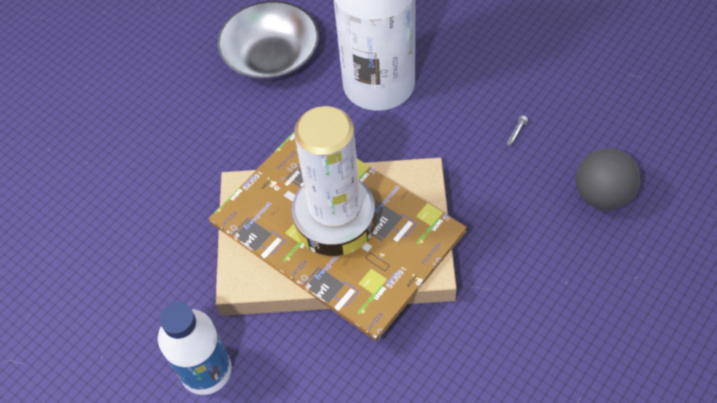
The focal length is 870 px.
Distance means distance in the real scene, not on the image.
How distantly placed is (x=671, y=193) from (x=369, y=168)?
334 millimetres

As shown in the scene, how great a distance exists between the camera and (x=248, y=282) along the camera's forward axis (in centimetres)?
89.8

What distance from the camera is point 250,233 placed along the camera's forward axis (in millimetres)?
917

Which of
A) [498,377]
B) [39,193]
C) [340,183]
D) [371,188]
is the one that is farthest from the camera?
[39,193]

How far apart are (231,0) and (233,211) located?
0.352m

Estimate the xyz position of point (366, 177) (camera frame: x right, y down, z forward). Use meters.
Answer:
(0.009, -0.026, 0.946)

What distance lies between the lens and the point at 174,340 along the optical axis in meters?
0.780

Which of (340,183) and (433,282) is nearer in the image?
(340,183)

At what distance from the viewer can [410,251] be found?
897mm

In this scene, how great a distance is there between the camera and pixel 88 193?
1001 mm

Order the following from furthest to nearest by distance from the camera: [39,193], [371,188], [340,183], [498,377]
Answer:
[39,193]
[371,188]
[498,377]
[340,183]

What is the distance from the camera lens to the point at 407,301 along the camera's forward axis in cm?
87.7

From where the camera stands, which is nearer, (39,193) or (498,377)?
(498,377)

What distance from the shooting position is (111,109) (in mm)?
1065

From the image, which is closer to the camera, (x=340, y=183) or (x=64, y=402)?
(x=340, y=183)

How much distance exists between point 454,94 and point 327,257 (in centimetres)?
28.1

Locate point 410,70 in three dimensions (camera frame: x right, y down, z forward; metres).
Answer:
(0.061, -0.152, 1.015)

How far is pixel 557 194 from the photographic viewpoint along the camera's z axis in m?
0.968

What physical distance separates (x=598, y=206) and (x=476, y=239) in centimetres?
13.3

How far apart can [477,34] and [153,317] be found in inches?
20.64

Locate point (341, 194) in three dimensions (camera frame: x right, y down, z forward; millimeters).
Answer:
(-16, -6, 825)

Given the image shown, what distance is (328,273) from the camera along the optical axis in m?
0.888

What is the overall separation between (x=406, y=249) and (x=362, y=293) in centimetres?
6.6
